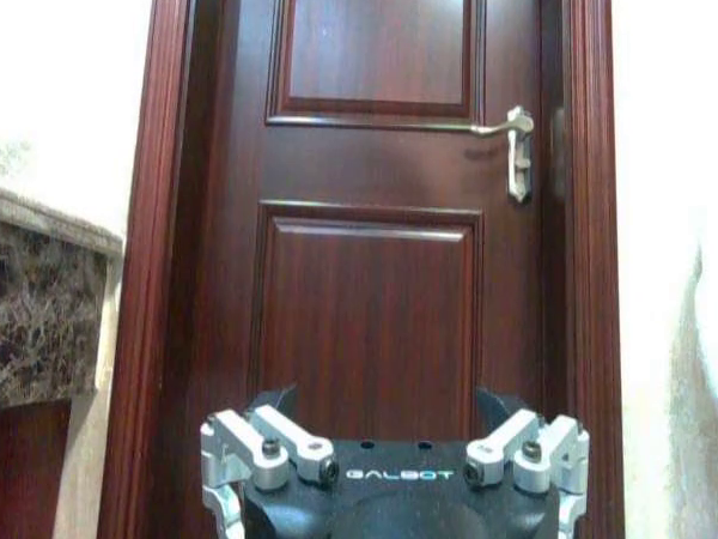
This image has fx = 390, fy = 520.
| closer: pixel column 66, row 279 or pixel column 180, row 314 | Pixel column 66, row 279 |
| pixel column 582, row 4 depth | 0.69 m |
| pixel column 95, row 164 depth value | 0.72 m |
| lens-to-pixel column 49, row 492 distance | 0.66 m |
